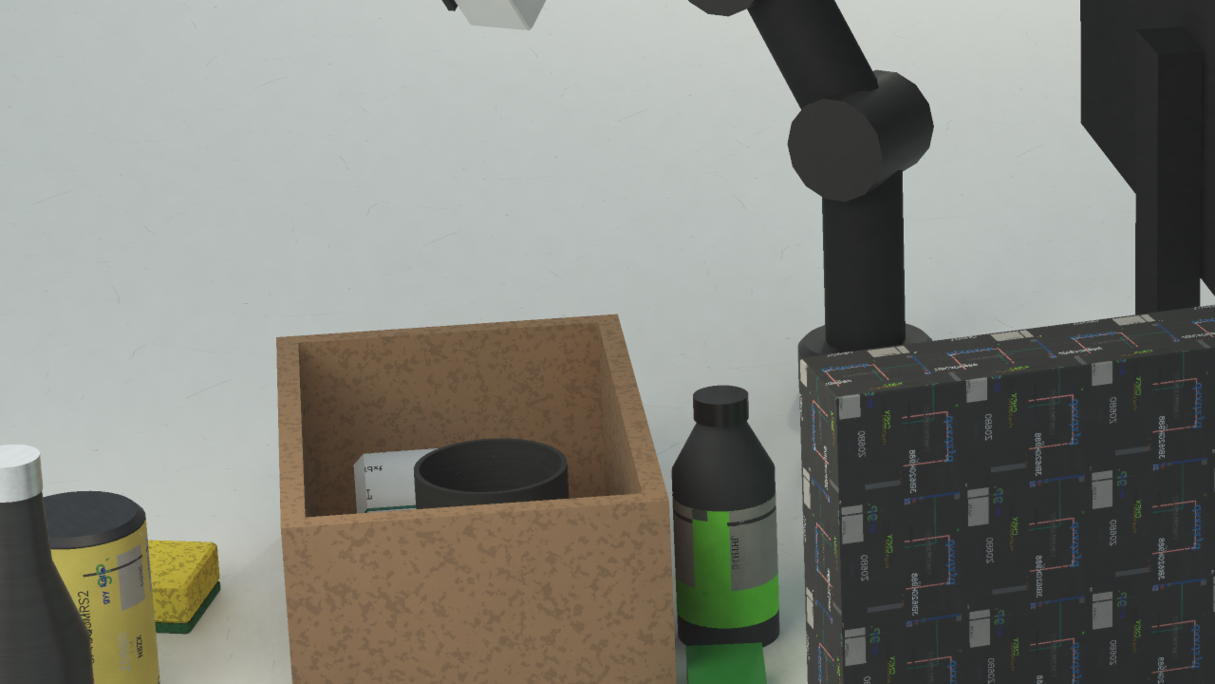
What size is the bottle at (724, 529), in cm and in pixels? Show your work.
True size ≈ 14.0 cm
Edges: (720, 386), (728, 643)
Apparent size = √((728 - 720)² + (643 - 386)²) = 257 px
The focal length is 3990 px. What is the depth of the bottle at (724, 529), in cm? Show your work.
Depth = focal length × true size / apparent size = 3990 × 14.0 / 257 = 217.4 cm
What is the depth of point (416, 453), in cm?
226.0
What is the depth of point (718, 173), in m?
3.003
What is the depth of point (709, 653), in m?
2.109
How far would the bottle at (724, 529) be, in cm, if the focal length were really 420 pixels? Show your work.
Depth = focal length × true size / apparent size = 420 × 14.0 / 257 = 22.9 cm
